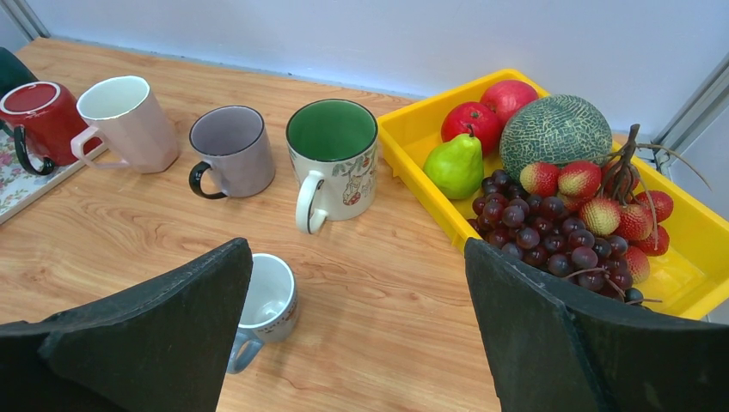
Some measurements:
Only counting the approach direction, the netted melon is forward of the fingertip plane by 228 mm.
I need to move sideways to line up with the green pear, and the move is 114 mm right.
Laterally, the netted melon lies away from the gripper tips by 216 mm right.
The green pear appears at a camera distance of 429 mm.
